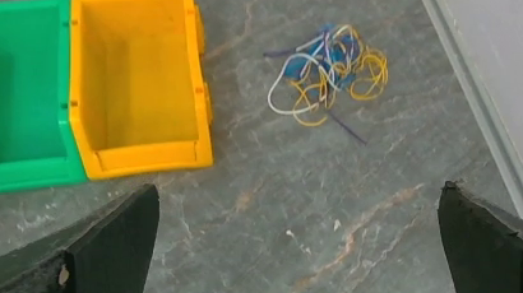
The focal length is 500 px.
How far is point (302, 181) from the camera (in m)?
0.514
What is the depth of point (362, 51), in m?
0.575
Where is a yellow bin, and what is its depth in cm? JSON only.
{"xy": [140, 94], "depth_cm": 53.9}
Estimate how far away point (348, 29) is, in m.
0.585
